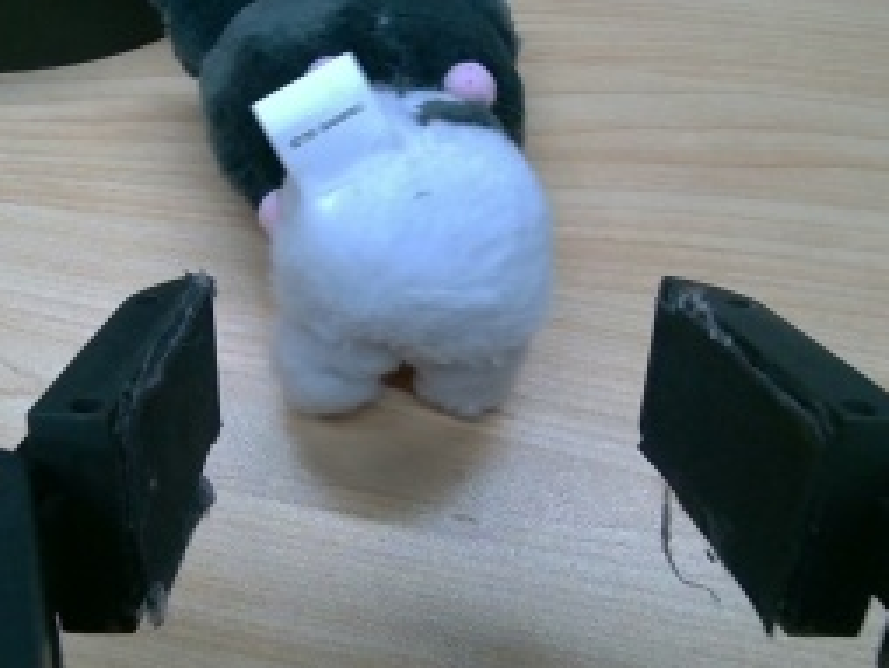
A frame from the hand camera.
- Let's figure out how wide the white tag at (323, 120) is.
- Looks like 0.7 in.
- Looking at this photo, what's the depth of the small soft toy at (411, 225)?
- 4.6 in, roughly.
